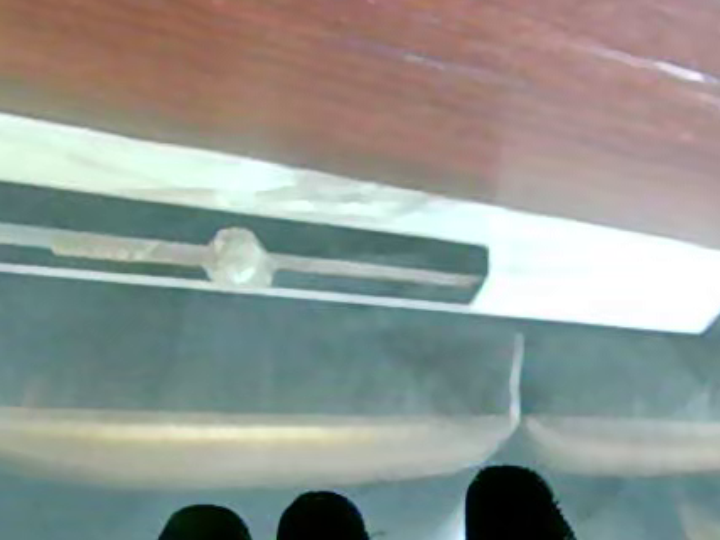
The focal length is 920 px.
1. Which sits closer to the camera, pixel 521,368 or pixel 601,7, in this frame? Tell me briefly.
I'd say pixel 601,7.
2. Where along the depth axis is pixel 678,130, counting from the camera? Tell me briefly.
I'd estimate 39.3 cm.
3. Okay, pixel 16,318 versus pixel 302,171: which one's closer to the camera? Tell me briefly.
Pixel 16,318 is closer to the camera.
